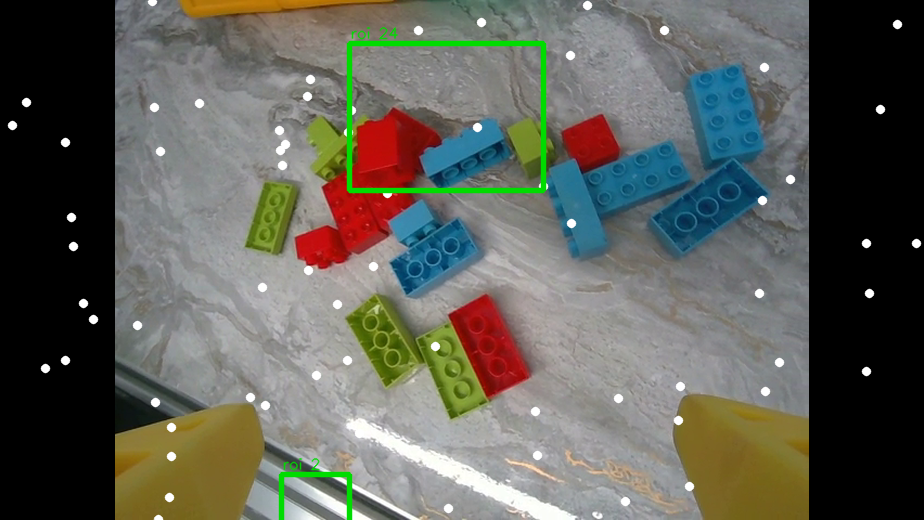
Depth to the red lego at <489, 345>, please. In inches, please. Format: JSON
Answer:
{"value_in": 11.5}
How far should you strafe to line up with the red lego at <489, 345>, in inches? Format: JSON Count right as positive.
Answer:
{"right_in": 0.7}
